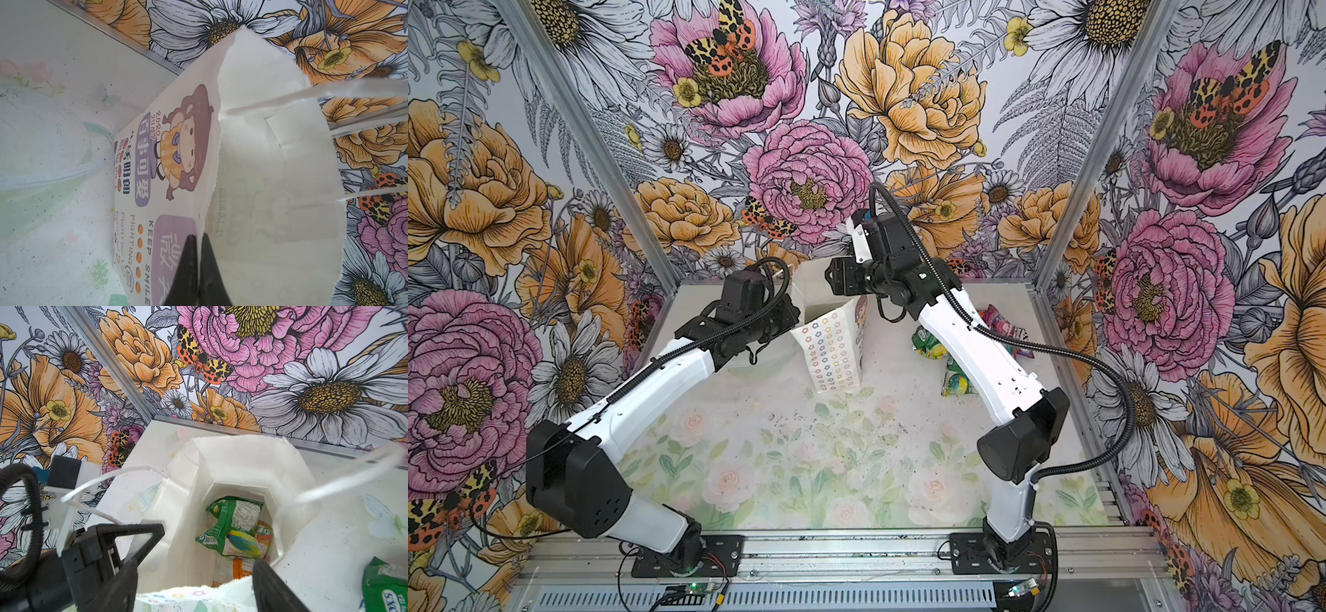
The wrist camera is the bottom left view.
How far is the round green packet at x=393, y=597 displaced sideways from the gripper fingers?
Right by 29.0 cm.

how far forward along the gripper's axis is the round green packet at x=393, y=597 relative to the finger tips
About 8.1 cm.

